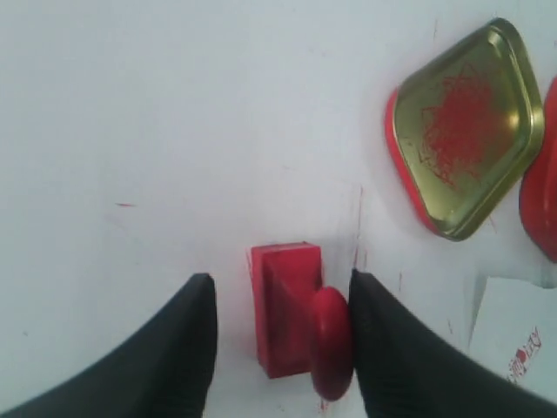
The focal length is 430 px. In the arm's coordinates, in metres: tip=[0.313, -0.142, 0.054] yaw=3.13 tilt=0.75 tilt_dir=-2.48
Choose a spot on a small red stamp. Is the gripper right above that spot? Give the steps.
Small red stamp: at (520, 361)
Where the gripper would land: (217, 287)
Error right in the picture: about 0.197 m
Error up in the picture: about -0.058 m
Picture right, in the arm's axes = (cos(yaw), sin(yaw)) = (cos(3.13), sin(3.13)) = (-1.000, 0.012)
Picture up, in the arm's axes = (-sin(yaw), cos(yaw)) = (-0.012, -1.000)
Move = error right * picture right + error up * picture up = 0.197 * (-1.000, 0.012) + (-0.058) * (-0.012, -1.000) = (-0.196, 0.060) m
New position = tip + move = (0.313, -0.142) + (-0.196, 0.060) = (0.117, -0.082) m
Distance to move = sqrt((-0.196)^2 + 0.060^2) = 0.205 m
Lined up (within 0.02 m)? 0.205 >= 0.02, so no
